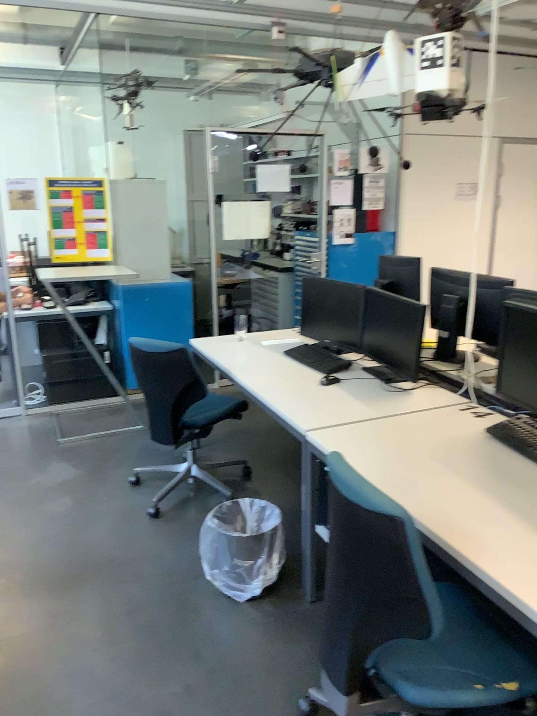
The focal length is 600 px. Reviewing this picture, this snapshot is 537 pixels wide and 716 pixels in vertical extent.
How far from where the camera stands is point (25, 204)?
13.7 ft

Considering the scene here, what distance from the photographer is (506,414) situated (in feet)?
7.48

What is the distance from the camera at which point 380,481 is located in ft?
6.11

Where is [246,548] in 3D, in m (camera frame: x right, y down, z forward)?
(-0.09, 0.80, 2.41)

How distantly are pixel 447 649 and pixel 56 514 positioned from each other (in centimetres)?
217

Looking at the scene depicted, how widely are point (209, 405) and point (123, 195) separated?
83.4 inches

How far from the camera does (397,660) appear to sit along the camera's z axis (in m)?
1.53

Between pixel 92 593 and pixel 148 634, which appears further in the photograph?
pixel 92 593

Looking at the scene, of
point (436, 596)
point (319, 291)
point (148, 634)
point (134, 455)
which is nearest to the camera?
point (436, 596)

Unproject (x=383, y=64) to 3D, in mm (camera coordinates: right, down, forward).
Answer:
(475, -1173, 2443)

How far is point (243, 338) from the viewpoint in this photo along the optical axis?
3.76 metres

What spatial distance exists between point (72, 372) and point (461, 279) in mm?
3003

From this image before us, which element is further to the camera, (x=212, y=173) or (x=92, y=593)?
(x=212, y=173)

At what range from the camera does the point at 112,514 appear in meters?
3.06

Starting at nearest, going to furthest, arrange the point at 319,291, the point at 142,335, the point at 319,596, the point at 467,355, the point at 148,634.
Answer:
the point at 148,634 → the point at 319,596 → the point at 467,355 → the point at 319,291 → the point at 142,335

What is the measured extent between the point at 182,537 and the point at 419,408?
1291mm

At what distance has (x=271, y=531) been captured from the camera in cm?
264

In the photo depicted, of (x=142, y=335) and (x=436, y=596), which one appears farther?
(x=142, y=335)

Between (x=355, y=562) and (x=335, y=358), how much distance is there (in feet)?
5.93

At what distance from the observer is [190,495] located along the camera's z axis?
324 centimetres

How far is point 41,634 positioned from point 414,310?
2.03m

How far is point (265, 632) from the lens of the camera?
2.24 metres

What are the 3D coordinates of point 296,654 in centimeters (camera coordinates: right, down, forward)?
(10, 109, 213)
